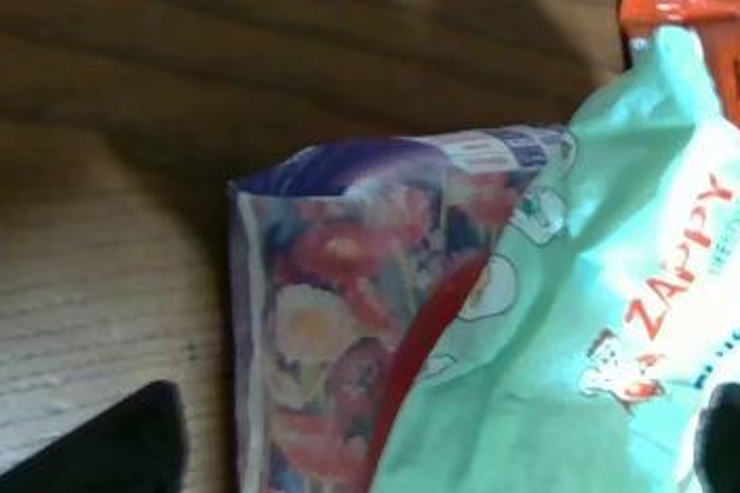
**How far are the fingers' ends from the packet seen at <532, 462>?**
Estimated at 1.5 centimetres.

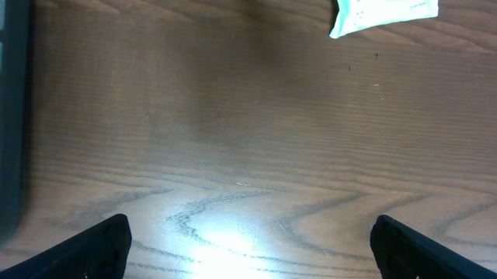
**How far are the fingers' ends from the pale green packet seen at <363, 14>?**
Estimated at 29.6 centimetres.

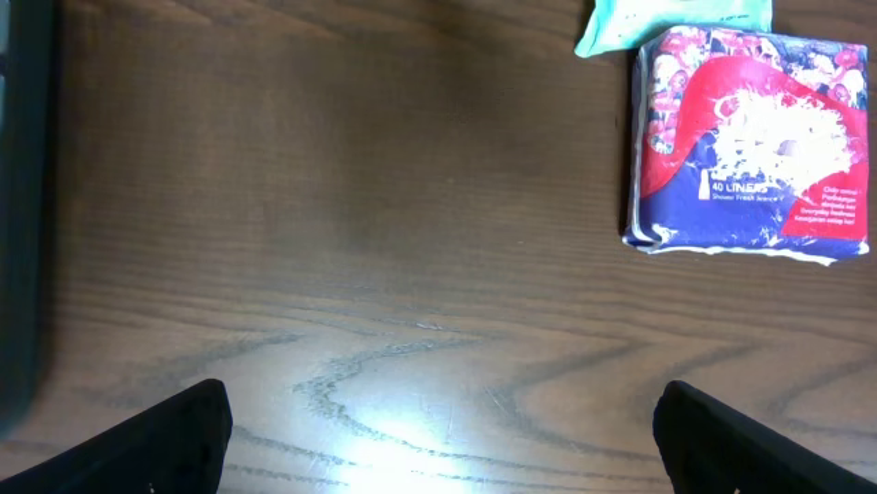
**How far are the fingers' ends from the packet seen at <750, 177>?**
Estimated at 23.1 centimetres.

